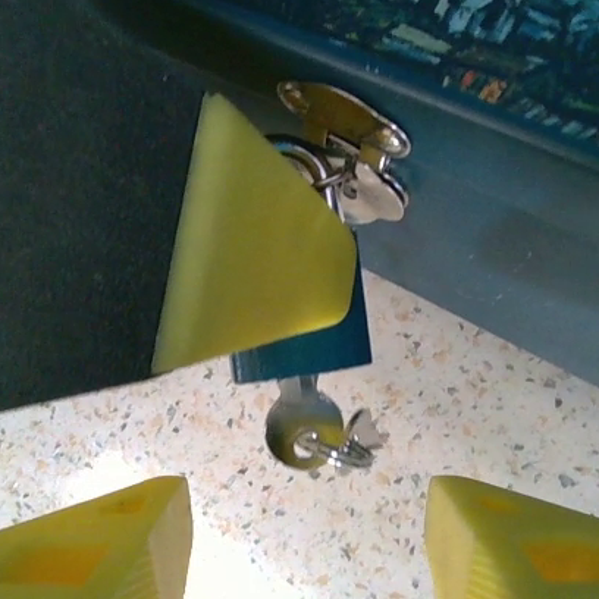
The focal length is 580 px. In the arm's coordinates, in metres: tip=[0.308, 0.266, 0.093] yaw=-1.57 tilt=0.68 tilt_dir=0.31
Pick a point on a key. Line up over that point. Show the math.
Key: at (300, 429)
Spot straight below the gripper: (371, 454)
Error right in the picture ≈ -0.002 m
Error up in the picture ≈ 0.012 m
Picture right, in the arm's axes = (cos(yaw), sin(yaw)) = (cos(-1.57), sin(-1.57)) = (0.001, -1.000)
Picture up, in the arm's axes = (-sin(yaw), cos(yaw)) = (1.000, 0.001)
Move = error right × picture right + error up × picture up = -0.002 × (0.001, -1.000) + 0.012 × (1.000, 0.001) = (0.012, 0.002) m
New position = tip + move = (0.308, 0.266) + (0.012, 0.002) = (0.320, 0.268) m
Length of the move = √(0.012² + 0.002²) = 0.012 m
Lined up before moving (within 0.02 m)? 0.012 < 0.02, so yes
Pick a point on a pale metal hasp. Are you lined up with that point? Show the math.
Pale metal hasp: at (341, 112)
Spot straight below the gripper: (371, 454)
Error right in the picture ≈ 0.009 m, ignoring height (the point only appears left of the landing spot because of the viewpoint)
Error up in the picture ≈ 0.061 m
Picture right, in the arm's axes = (cos(yaw), sin(yaw)) = (cos(-1.57), sin(-1.57)) = (0.001, -1.000)
Picture up, in the arm's axes = (-sin(yaw), cos(yaw)) = (1.000, 0.001)
Move = error right × picture right + error up × picture up = 0.009 × (0.001, -1.000) + 0.061 × (1.000, 0.001) = (0.061, -0.009) m
New position = tip + move = (0.308, 0.266) + (0.061, -0.009) = (0.369, 0.257) m
Length of the move = √(0.061² + (-0.009)²) = 0.062 m
Lined up (within 0.02 m)? 0.062 ≥ 0.02, so no
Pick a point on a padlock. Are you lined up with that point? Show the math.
Padlock: at (300, 354)
Spot straight below the gripper: (371, 454)
Error right in the picture ≈ -0.001 m
Error up in the picture ≈ 0.024 m
Picture right, in the arm's axes = (cos(yaw), sin(yaw)) = (cos(-1.57), sin(-1.57)) = (0.001, -1.000)
Picture up, in the arm's axes = (-sin(yaw), cos(yaw)) = (1.000, 0.001)
Move = error right × picture right + error up × picture up = -0.001 × (0.001, -1.000) + 0.024 × (1.000, 0.001) = (0.024, 0.001) m
New position = tip + move = (0.308, 0.266) + (0.024, 0.001) = (0.332, 0.267) m
Length of the move = √(0.024² + 0.001²) = 0.024 m
Lined up (within 0.02 m)? 0.024 ≥ 0.02, so no
